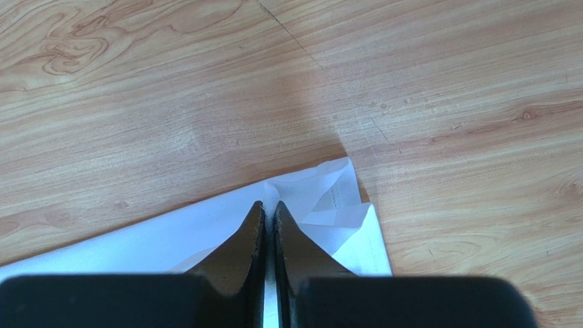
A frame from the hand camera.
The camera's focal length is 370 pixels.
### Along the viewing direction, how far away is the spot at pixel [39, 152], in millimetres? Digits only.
234

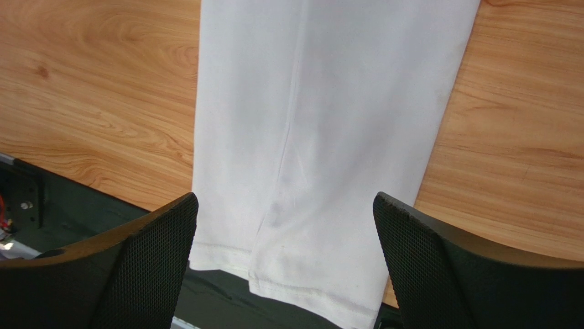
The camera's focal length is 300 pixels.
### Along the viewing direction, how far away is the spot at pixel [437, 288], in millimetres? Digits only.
88

